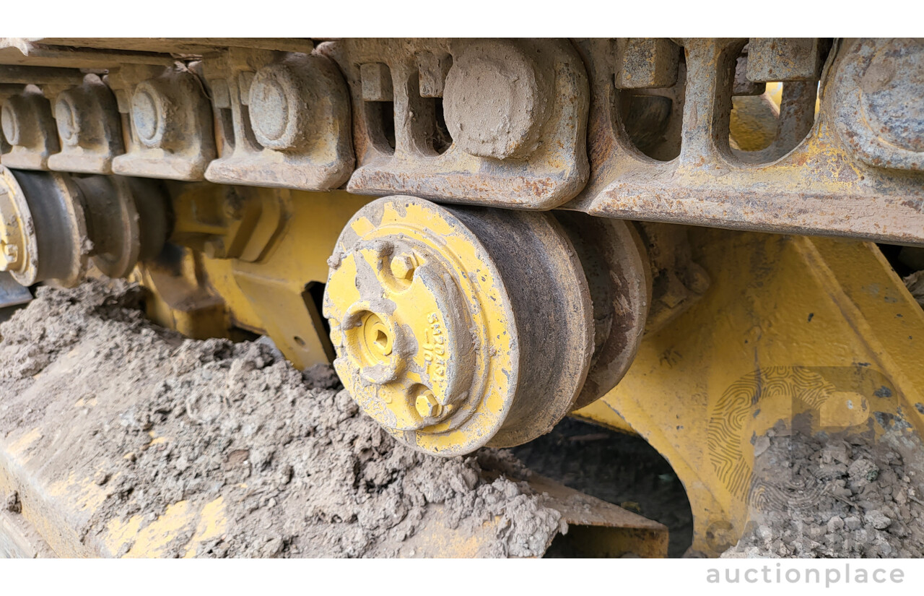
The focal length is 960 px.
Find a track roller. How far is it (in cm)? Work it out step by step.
Position in the image: (471, 321)
Endpoints: (324, 310), (640, 331)
Span in pixels = √((640 − 324)² + (331 − 310)²) = 317 px
Actual span ≈ 23.0 cm
Distance = focal length × actual span / span in pixels = 960 × 23.0 / 317 = 69.7 cm
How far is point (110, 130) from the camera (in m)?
0.987
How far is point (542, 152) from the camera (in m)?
0.621
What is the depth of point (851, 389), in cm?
77.8
